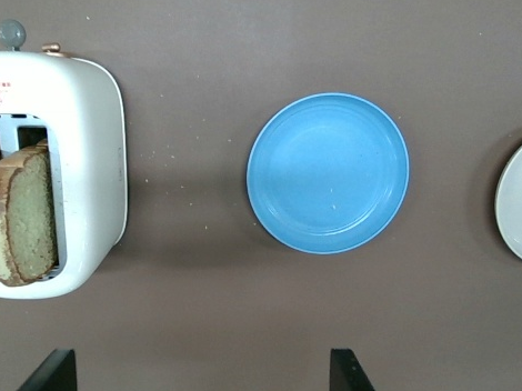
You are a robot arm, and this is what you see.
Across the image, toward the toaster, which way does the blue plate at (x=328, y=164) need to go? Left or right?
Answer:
left
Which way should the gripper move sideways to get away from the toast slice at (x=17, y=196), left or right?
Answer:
right
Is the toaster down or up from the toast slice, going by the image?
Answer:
up
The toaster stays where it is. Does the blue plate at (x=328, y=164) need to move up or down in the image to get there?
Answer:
up
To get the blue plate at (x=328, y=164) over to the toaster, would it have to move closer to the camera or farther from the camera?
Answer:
closer
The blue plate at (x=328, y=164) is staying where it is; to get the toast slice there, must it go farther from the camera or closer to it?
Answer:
farther
